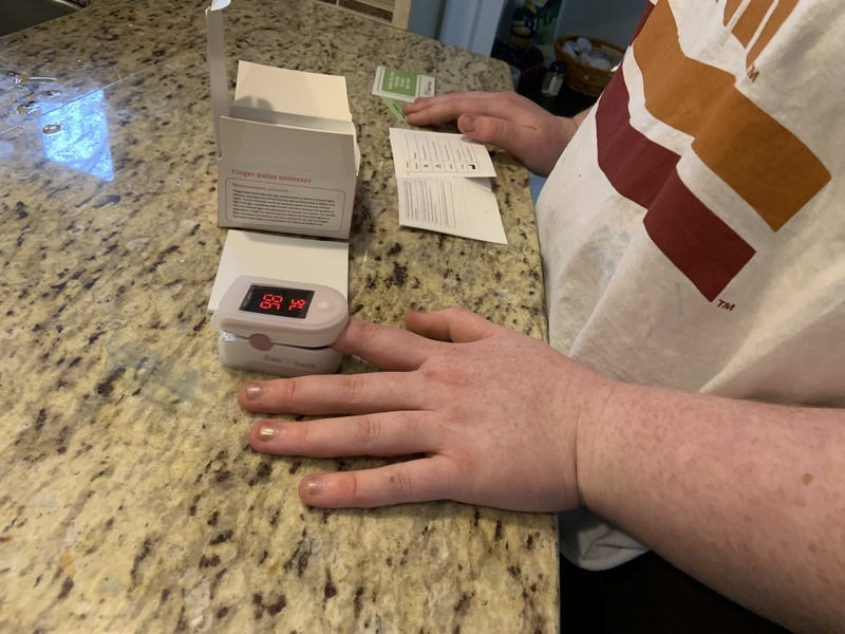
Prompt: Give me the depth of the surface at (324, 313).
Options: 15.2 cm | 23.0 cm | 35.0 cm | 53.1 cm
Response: 53.1 cm

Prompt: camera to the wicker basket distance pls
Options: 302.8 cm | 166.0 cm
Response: 166.0 cm

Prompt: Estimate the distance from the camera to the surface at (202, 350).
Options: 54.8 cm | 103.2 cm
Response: 54.8 cm

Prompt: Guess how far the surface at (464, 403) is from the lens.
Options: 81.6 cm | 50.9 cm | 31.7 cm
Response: 50.9 cm

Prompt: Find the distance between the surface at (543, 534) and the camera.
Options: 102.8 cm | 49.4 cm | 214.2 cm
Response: 49.4 cm

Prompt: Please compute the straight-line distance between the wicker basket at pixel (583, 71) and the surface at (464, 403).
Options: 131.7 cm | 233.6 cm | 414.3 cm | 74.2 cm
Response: 131.7 cm

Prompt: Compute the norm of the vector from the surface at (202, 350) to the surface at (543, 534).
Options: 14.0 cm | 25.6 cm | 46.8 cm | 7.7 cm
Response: 25.6 cm

